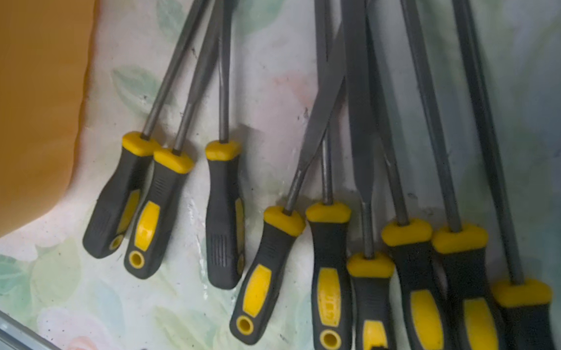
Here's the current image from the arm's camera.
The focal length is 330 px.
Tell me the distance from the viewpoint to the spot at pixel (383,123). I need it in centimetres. Approximately 12.7 centimetres.
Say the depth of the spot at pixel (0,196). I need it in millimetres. Close to 113 millimetres.
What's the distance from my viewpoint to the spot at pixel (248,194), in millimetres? Estimated at 146 millimetres.
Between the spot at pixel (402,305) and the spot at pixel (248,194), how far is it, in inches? About 2.9 inches apart.
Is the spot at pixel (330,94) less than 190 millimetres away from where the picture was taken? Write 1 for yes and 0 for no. 1
